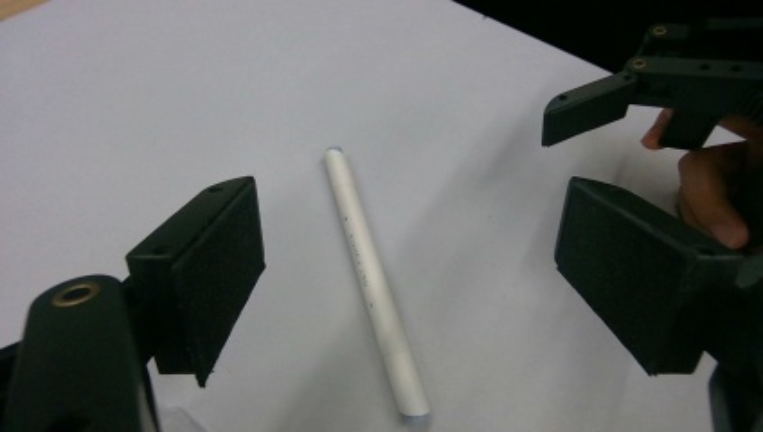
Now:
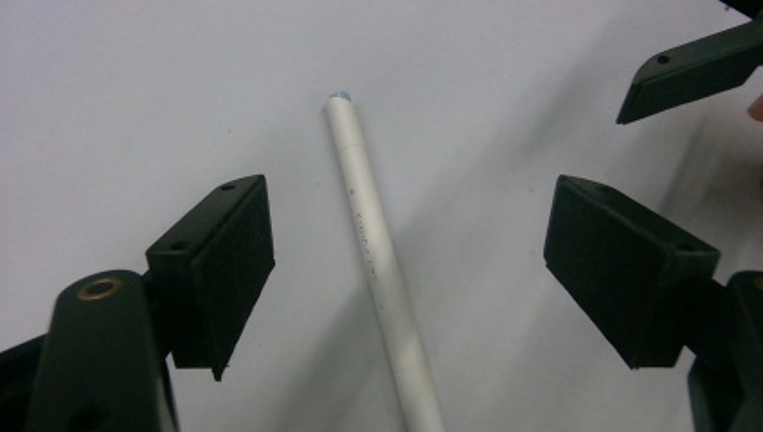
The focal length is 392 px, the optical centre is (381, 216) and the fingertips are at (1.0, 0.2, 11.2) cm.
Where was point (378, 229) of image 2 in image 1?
[368, 246]
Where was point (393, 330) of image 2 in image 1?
[382, 325]
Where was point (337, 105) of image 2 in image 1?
[332, 155]
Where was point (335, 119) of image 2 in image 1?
[331, 165]
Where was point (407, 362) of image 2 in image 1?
[395, 350]
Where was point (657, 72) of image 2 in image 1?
[560, 106]
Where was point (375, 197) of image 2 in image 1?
[364, 222]
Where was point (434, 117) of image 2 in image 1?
[410, 164]
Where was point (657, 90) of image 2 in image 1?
[563, 119]
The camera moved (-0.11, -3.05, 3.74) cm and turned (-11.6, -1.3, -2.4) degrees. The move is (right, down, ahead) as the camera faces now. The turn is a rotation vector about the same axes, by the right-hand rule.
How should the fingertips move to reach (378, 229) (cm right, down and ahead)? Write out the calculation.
In image 1: (368, 246)
Lens distortion: small
Corrected for the turn = (368, 246) rotated by (11.6, 1.3, 2.4) degrees = (377, 166)
Disparity in y = 166 - 229 = -63 px
Pixels from centre = 166 - 216 = -50 px
Depth = (focal length * move down - pixels from centre * move ahead) / disparity = (392 * (-3.05) - (-50) * 3.74) / (-63) = (-1195.6 - (-187)) / (-63) = -1008.6 / (-63) = 16.0 cm
Right of the camera = (x - centre x) * depth / focal length = (378 - 381) * 16.0 / 392 = -0.1 cm
Down from the camera = (y - centre y) * depth / focal length = (229 - 216) * 16.0 / 392 = 0.5 cm
From the fingertips = (right, down, depth) - fingertips = (-0.1, 0.5, 16.0) - (1.0, 0.2, 11.2) = (-1.1, 0.3, 4.8) cm
If I closed now, would that point be between the fingertips? no
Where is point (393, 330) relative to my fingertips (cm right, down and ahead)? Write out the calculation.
In image 1: (382, 325)
Lens distortion: small
Corrected for the turn = (382, 325) rotated by (11.6, 1.3, 2.4) degrees = (388, 243)
Disparity in y = 243 - 330 = -87 px
Pixels from centre = 243 - 216 = 27 px
Depth = (focal length * move down - pixels from centre * move ahead) / disparity = (392 * (-3.05) - 27 * 3.74) / (-87) = (-1195.6 - 100.98) / (-87) = -1296.58 / (-87) = 14.9 cm
Right of the camera = (x - centre x) * depth / focal length = (393 - 381) * 14.9 / 392 = 0.5 cm
Down from the camera = (y - centre y) * depth / focal length = (330 - 216) * 14.9 / 392 = 4.3 cm
From the fingertips = (right, down, depth) - fingertips = (0.5, 4.3, 14.9) - (1.0, 0.2, 11.2) = (-0.5, 4.1, 3.7) cm
If I closed now, would that point be between the fingertips? no
